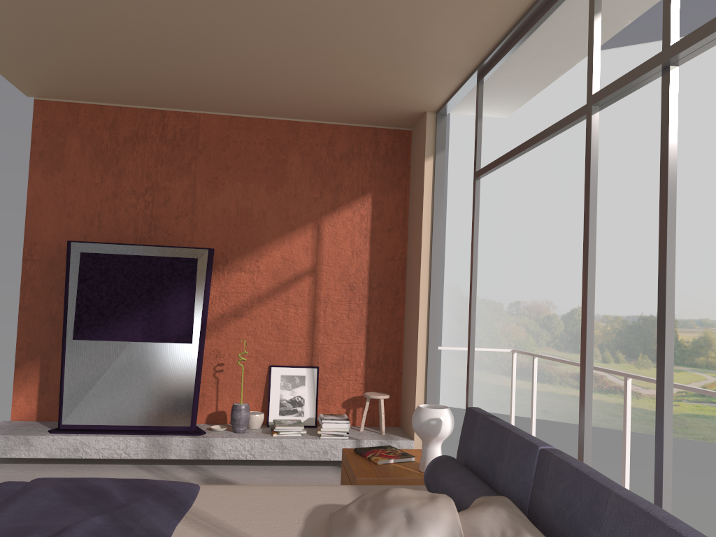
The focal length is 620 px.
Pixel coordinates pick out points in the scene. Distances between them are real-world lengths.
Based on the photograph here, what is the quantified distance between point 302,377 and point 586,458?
135 inches

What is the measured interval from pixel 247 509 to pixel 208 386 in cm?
326

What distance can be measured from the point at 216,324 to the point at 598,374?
1771 centimetres

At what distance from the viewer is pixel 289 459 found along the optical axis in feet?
17.0

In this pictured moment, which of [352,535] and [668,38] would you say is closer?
[352,535]

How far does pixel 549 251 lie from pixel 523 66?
18.1m

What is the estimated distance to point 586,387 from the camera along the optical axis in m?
2.73

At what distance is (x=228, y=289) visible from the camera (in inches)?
227

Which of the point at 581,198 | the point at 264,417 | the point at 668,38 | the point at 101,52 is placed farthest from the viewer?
the point at 581,198

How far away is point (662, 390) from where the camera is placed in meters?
2.25

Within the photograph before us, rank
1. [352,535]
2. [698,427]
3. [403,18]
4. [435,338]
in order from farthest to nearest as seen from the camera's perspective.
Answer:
1. [698,427]
2. [435,338]
3. [403,18]
4. [352,535]

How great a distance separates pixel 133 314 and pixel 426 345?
2.50m

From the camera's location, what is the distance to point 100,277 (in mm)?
5212

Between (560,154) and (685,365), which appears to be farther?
(560,154)

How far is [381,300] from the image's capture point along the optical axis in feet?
19.5

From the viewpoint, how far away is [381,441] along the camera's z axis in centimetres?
531

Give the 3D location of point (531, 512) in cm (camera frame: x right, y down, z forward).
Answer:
(60, 85, 216)

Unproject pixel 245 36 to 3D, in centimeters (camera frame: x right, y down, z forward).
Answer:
(-74, -153, 408)

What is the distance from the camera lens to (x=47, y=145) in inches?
220

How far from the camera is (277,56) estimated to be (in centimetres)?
440

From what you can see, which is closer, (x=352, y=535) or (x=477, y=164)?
(x=352, y=535)

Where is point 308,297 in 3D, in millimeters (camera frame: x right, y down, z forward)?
(-466, 274, 5858)

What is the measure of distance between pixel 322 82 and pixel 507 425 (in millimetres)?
3262
